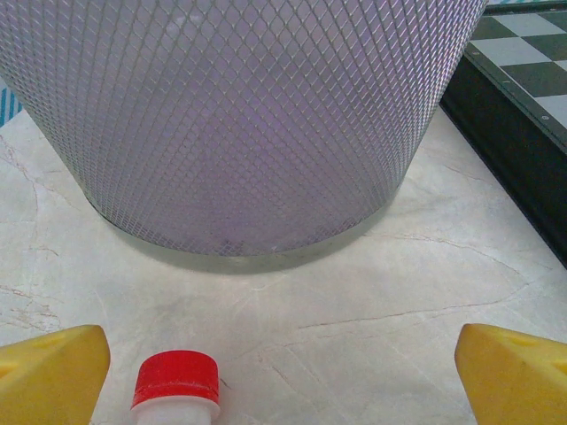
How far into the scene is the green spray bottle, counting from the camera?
no green spray bottle visible
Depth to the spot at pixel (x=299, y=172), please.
11.7 cm
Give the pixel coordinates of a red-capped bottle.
(x=176, y=385)
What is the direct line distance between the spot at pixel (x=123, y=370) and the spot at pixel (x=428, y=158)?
21.7 cm
